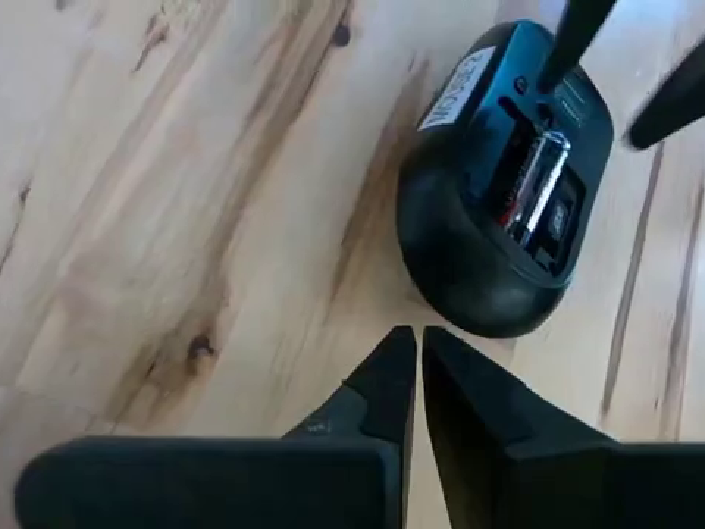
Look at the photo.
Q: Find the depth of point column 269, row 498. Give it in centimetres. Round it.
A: approximately 4cm
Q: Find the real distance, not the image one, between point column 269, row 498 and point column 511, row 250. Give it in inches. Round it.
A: approximately 4in
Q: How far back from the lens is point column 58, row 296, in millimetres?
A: approximately 107mm
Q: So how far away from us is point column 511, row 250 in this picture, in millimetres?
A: approximately 117mm
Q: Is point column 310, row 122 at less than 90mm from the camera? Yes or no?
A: no
